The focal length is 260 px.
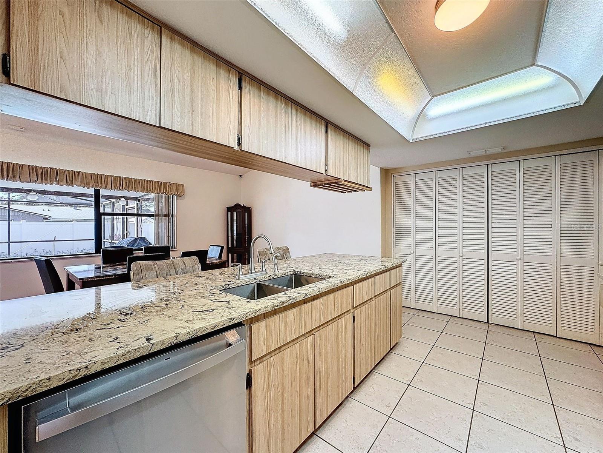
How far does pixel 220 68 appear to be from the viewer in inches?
58.3

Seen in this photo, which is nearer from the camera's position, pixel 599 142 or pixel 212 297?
pixel 212 297

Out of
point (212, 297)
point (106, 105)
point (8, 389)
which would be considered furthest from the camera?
point (212, 297)

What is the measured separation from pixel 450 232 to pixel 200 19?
12.5ft

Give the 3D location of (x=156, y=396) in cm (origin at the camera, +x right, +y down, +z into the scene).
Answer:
(-50, 59, 89)

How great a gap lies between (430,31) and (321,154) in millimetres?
1102

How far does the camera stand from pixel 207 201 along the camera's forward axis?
6.08 m

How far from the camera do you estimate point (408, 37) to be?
1527mm

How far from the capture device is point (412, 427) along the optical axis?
1.72 meters

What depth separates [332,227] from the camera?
4930 mm

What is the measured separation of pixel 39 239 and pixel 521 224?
7.01 meters

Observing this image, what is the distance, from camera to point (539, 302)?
3148 mm

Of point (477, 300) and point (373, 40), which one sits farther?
point (477, 300)

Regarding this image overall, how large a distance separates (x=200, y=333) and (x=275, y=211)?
5081mm

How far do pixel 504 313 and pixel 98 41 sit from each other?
4.60 m

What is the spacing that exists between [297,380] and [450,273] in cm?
318

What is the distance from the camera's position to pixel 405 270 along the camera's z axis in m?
4.14

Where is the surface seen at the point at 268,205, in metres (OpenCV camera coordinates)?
(-0.78, -0.51, 6.16)

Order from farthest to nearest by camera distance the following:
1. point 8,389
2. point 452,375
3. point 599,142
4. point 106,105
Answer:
1. point 599,142
2. point 452,375
3. point 106,105
4. point 8,389

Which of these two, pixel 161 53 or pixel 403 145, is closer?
pixel 161 53

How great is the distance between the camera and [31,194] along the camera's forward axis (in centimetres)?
398

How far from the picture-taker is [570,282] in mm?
2969

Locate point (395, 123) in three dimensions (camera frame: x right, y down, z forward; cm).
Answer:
(90, -98, 244)
